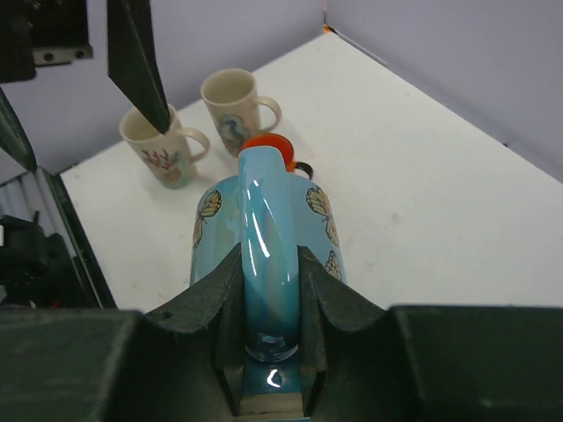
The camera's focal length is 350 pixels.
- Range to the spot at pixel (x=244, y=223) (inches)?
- about 4.7 inches
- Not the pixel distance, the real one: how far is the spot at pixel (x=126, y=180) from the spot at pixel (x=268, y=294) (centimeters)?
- about 63.3 centimeters
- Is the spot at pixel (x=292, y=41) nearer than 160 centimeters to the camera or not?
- yes
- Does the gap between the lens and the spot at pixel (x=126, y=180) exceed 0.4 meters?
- yes
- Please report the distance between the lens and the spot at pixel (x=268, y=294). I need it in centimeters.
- about 10.9 centimeters
